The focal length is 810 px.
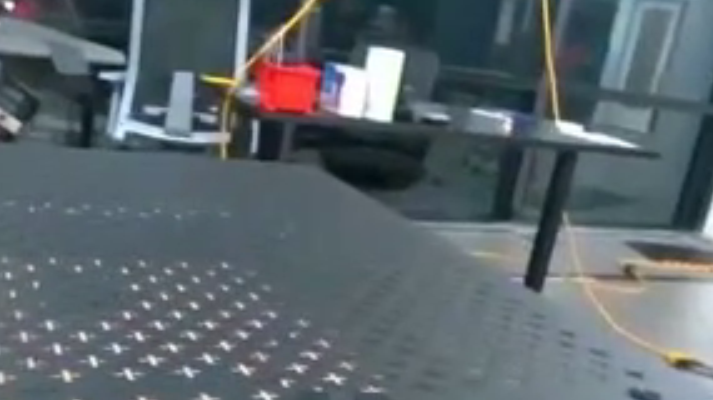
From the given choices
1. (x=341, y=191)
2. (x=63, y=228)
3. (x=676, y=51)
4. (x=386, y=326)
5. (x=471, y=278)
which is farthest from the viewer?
(x=676, y=51)

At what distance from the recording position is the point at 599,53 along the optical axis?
14.833ft

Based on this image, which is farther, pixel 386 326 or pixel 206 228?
pixel 206 228

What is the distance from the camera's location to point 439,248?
0.381 metres

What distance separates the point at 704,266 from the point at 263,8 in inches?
108.44

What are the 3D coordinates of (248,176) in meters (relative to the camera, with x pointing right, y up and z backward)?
(-0.062, 0.013, -0.464)

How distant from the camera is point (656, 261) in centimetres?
449.1

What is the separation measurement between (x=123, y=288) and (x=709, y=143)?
517.8 centimetres

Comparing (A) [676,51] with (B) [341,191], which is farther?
(A) [676,51]

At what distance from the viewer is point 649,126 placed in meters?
4.793

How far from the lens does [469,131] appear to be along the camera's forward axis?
2.760 m

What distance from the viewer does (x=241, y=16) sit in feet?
11.141

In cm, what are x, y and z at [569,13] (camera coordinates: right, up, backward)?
(107.0, 93.9, -438.7)

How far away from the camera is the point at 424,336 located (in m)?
0.267

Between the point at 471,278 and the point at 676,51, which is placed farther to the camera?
the point at 676,51

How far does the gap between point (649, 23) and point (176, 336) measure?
187.16 inches

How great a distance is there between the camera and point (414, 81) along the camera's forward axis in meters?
3.133

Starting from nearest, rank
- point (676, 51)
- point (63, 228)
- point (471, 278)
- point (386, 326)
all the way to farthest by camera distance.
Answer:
1. point (386, 326)
2. point (63, 228)
3. point (471, 278)
4. point (676, 51)

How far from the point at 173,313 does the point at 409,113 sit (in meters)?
2.559

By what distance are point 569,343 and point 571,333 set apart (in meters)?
0.011

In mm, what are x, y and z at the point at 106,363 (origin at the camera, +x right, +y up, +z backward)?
(-66, -43, -205)

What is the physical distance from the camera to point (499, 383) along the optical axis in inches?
9.53

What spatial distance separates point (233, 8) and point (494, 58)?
1444mm
